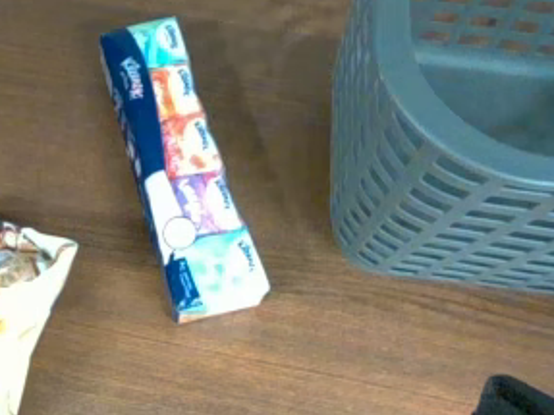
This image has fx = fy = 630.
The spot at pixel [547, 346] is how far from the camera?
0.564 metres from the camera.
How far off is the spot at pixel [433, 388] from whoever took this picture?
Around 0.531 metres.
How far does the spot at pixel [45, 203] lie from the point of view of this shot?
The depth is 0.530 metres.
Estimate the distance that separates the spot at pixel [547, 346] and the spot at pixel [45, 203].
Approximately 0.439 metres.
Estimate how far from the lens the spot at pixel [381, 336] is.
Roughly 0.540 metres from the viewpoint.
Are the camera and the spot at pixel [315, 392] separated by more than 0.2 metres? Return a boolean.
True
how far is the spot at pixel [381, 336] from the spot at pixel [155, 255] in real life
roughly 0.198 metres
